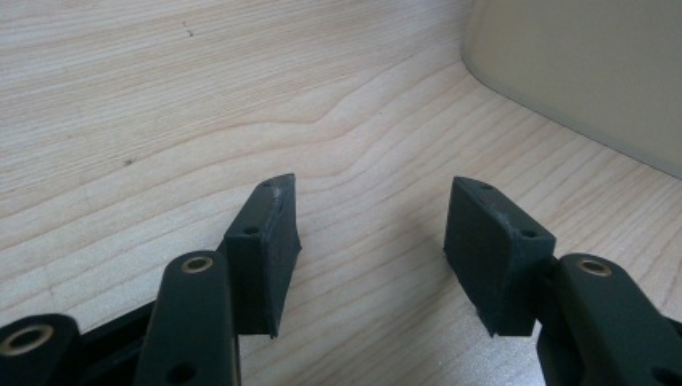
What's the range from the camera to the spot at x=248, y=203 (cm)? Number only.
8.0
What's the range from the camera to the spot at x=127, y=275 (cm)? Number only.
10.1
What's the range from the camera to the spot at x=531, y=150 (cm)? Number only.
13.2
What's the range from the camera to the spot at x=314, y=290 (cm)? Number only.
10.1
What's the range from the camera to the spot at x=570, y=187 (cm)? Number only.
12.5
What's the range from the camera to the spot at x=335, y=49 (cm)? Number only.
15.5
